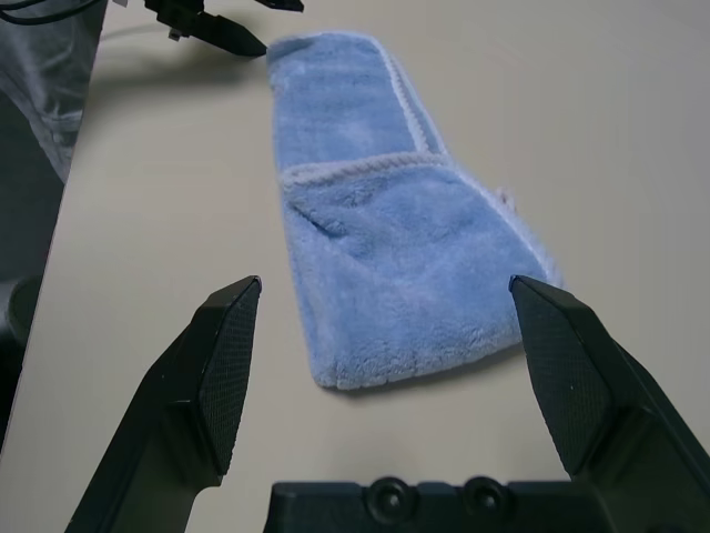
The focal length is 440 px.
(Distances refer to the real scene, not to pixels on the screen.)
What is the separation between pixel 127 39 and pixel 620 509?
472 mm

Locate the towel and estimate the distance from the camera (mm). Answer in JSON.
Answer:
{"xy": [388, 233], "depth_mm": 239}

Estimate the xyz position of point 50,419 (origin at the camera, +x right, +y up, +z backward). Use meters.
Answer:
(-0.141, -0.072, -0.204)

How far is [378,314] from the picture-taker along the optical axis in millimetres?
202

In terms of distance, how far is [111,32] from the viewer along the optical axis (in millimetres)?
398

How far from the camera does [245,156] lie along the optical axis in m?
0.31

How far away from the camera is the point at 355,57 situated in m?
0.36

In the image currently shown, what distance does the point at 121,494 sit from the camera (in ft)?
0.21

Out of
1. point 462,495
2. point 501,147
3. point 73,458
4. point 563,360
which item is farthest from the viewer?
point 501,147

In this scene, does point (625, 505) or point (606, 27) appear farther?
point (606, 27)

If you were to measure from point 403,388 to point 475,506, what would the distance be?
0.15m

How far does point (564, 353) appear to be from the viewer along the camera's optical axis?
3.75 inches

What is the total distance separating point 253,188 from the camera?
290mm

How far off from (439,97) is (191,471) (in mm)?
329

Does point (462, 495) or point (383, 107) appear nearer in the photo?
point (462, 495)

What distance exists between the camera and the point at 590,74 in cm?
35.7

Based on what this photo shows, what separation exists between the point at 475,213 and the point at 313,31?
0.26 metres

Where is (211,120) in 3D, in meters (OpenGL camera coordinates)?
(-0.104, 0.110, -0.329)
